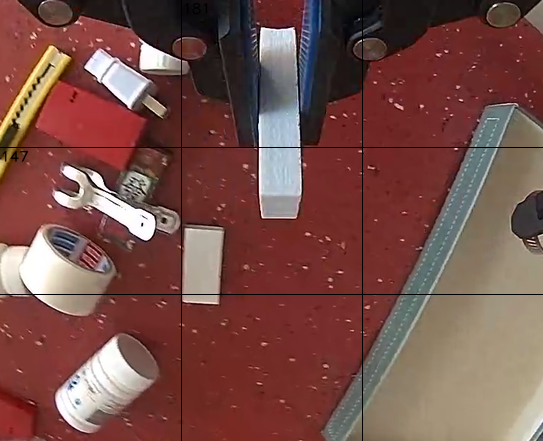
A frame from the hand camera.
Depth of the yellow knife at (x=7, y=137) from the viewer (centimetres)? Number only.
23.7
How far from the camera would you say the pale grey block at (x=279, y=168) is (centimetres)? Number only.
10.0
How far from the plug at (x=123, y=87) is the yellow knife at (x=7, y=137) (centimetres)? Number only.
8.9
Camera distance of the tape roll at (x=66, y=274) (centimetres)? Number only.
21.7
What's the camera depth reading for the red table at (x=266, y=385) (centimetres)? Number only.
30.4
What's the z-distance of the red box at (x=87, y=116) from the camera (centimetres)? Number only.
23.7
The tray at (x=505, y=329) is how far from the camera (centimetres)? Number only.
32.2
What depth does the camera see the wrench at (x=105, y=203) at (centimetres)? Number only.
23.8
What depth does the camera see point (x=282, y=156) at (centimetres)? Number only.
10.1
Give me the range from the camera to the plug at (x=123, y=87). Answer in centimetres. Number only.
22.3
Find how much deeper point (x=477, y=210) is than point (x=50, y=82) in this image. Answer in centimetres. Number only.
6.1
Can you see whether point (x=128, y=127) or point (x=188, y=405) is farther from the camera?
point (x=188, y=405)
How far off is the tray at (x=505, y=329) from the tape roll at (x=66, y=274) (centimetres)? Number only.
33.5
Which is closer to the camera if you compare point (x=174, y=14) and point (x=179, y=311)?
point (x=174, y=14)
